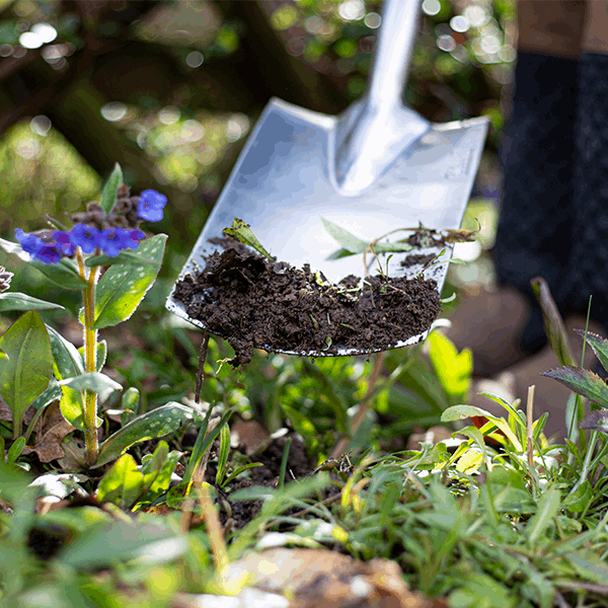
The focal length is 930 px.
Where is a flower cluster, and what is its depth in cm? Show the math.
Position in the image: (96, 228)
Opposite edges: (23, 250), (165, 204)
Apparent span = √((165 − 23)² + (250 − 204)²) = 149 px
Real span ≈ 7.7 cm
Distance from the camera = focal length × real span / apparent span = 930 × 7.7 / 149 = 48.1 cm
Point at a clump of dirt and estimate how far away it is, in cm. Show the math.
Position in the image: (303, 306)
Opposite edges: (173, 296), (435, 318)
Apparent span = √((435 − 173)² + (318 − 296)²) = 263 px
Real span ≈ 16.0 cm
Distance from the camera = focal length × real span / apparent span = 930 × 16.0 / 263 = 56.6 cm
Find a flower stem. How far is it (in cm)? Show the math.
Position in the image: (89, 361)
Opposite edges: (79, 249), (91, 464)
Apparent span = √((91 − 79)² + (464 − 249)²) = 215 px
Real span ≈ 12.1 cm
Distance from the camera = focal length × real span / apparent span = 930 × 12.1 / 215 = 52.3 cm
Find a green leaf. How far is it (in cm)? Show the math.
Position in the image: (120, 543)
Opposite edges: (60, 553), (182, 538)
Apparent span = √((182 − 60)² + (553 − 538)²) = 123 px
Real span ≈ 5.3 cm
Distance from the camera = focal length × real span / apparent span = 930 × 5.3 / 123 = 40.1 cm
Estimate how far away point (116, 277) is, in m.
0.548
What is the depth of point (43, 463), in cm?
55.5
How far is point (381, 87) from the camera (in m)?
0.831
